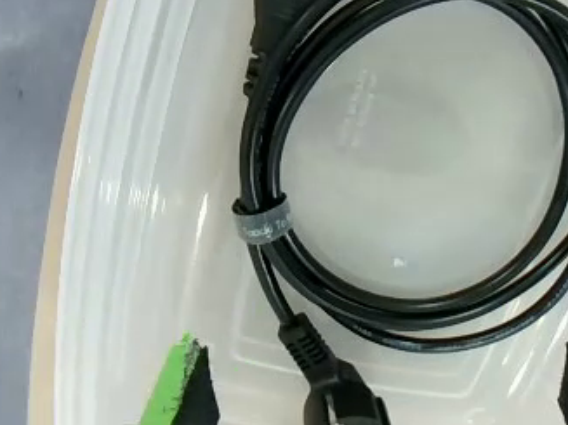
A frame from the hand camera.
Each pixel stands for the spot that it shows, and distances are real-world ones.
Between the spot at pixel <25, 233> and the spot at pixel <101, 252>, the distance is 117.2 centimeters.
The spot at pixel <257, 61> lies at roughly 21.5 centimeters from the camera.
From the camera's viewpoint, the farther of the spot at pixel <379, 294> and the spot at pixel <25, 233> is the spot at pixel <25, 233>.
